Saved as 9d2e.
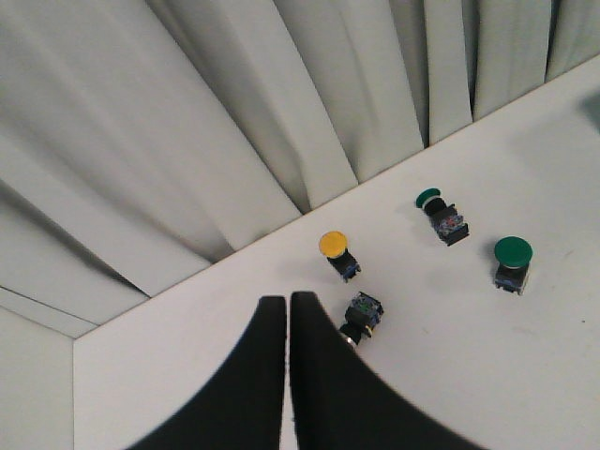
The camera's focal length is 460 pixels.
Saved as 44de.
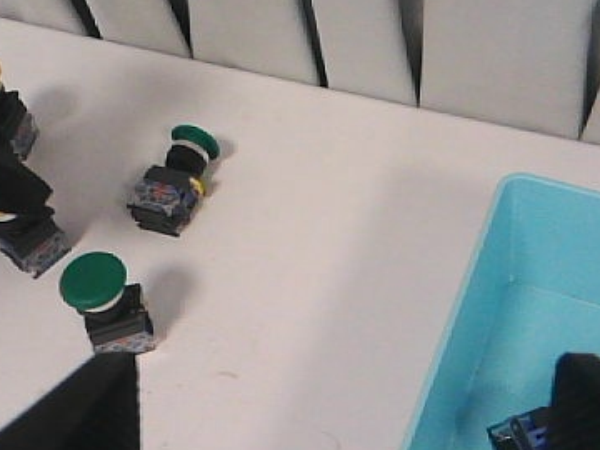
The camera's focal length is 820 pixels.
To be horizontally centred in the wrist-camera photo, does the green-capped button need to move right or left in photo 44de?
Right
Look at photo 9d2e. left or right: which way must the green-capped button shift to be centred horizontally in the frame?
Left
